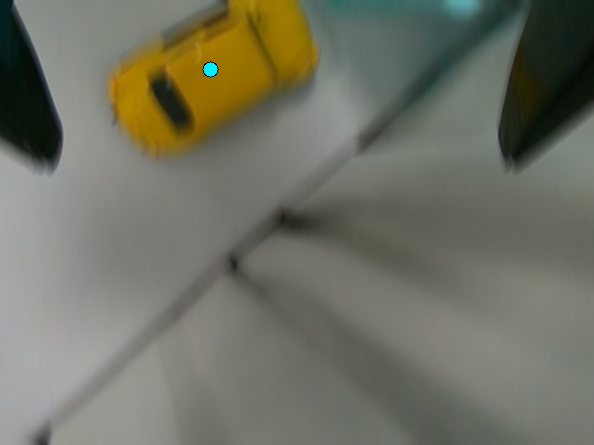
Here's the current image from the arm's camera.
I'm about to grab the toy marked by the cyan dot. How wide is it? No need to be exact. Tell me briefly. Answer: I'd say 42 millimetres.
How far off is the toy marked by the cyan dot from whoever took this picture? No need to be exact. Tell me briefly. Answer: It's 238 millimetres away.
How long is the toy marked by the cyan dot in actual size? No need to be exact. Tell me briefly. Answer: It measures roughly 103 millimetres.
